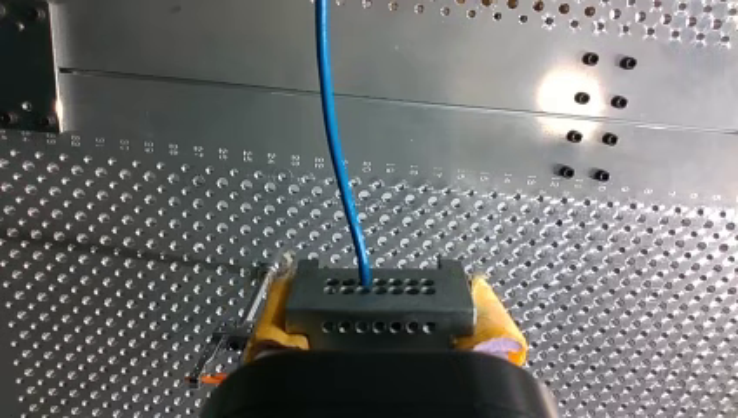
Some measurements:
Pixel <277, 267> has a depth from the camera of 46.6 cm.
The picture puts pixel <683, 288> at a depth of 47.6 cm.
Measured point to point, pixel <328, 220> and pixel <467, 108> are 14.9 cm apart.
